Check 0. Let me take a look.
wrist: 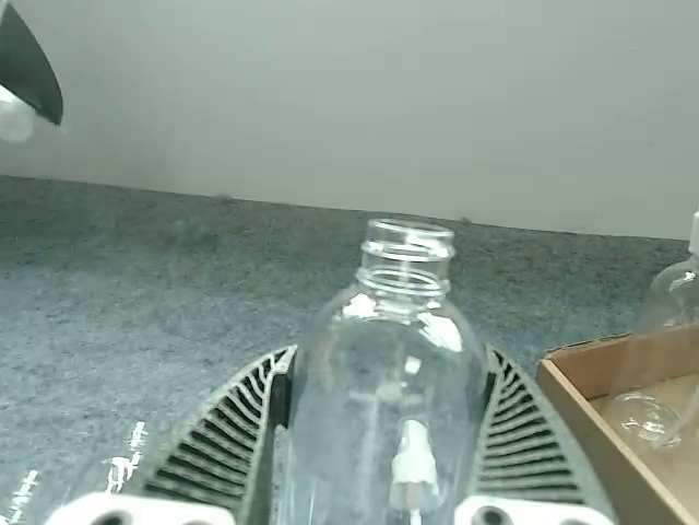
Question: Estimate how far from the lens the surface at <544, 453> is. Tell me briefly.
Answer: Maybe 10.4 centimetres.

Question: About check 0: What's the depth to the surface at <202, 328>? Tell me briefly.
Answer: I'd estimate 33.6 centimetres.

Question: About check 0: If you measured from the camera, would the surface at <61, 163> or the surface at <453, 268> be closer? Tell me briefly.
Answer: Pretty sure it's the surface at <453, 268>.

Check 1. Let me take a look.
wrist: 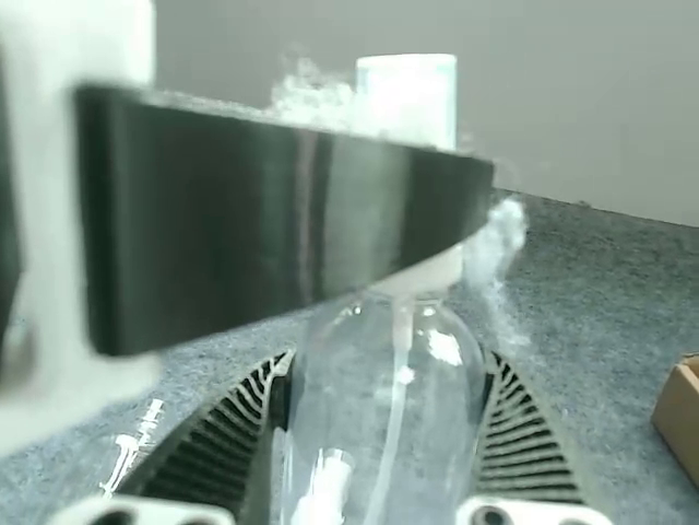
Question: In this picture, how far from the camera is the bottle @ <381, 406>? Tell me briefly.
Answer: Approximately 10.8 centimetres.

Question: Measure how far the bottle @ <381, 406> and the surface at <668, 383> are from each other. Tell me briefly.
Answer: Roughly 19.2 centimetres.

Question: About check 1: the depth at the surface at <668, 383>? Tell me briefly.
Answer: 23.5 centimetres.

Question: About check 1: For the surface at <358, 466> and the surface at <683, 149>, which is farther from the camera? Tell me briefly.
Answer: The surface at <683, 149> is deeper.

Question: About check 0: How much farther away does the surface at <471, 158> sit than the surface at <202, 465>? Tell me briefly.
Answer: Something like 34.1 centimetres.

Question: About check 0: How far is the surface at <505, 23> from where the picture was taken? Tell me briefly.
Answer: About 38.1 centimetres.

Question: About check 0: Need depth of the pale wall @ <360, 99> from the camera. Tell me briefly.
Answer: The depth is 43.7 centimetres.

